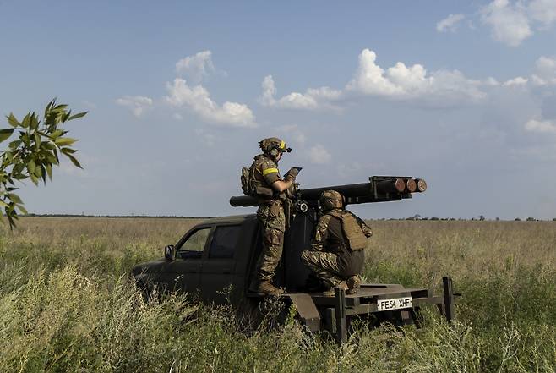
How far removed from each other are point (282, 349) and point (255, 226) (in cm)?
225

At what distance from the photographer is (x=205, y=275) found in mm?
7250

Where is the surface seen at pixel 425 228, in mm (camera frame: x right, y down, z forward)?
(7281, 2086, 27406)

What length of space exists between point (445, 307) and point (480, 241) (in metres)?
13.1

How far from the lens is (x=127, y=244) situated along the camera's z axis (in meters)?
19.2

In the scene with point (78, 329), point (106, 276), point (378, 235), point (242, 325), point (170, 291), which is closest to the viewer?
point (78, 329)

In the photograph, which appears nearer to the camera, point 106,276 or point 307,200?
point 307,200

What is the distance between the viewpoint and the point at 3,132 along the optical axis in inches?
134

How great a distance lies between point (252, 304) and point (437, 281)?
17.4ft

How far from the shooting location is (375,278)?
1105 centimetres

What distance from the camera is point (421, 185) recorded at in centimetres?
633

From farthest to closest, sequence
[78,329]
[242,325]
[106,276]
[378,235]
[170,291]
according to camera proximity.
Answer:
[378,235], [106,276], [170,291], [242,325], [78,329]

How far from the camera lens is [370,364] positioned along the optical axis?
4953 mm

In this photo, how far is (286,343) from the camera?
508cm

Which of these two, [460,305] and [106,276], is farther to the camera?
[106,276]

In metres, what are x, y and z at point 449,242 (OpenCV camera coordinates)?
(5.45, 1.77, 17.58)

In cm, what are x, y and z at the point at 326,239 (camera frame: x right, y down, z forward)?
(55, 60, 630)

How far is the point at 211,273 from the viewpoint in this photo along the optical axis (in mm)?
7156

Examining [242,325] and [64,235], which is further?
[64,235]

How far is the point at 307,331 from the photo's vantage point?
588cm

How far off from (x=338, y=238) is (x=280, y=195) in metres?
0.91

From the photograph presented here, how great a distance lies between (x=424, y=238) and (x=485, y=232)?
15.2 feet

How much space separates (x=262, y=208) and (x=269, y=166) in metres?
0.54
